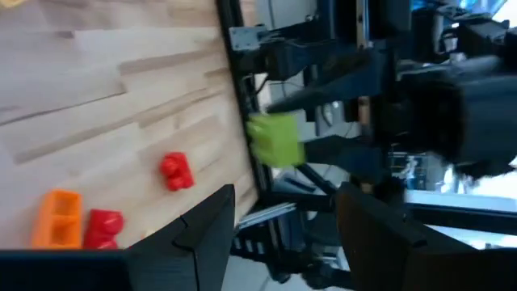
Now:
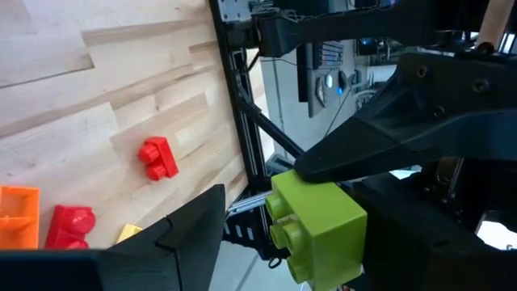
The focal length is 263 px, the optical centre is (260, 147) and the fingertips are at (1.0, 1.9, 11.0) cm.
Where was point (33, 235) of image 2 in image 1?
[74, 234]
